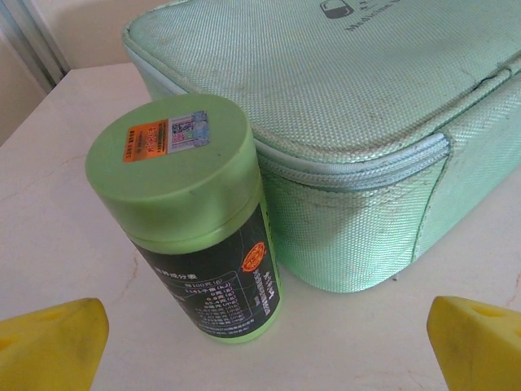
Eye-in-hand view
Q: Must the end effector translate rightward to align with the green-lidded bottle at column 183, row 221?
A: No
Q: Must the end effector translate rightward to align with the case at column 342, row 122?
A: Yes
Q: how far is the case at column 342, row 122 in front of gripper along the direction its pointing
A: 4.1 cm
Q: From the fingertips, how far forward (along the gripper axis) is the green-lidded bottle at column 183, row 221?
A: 0.8 cm
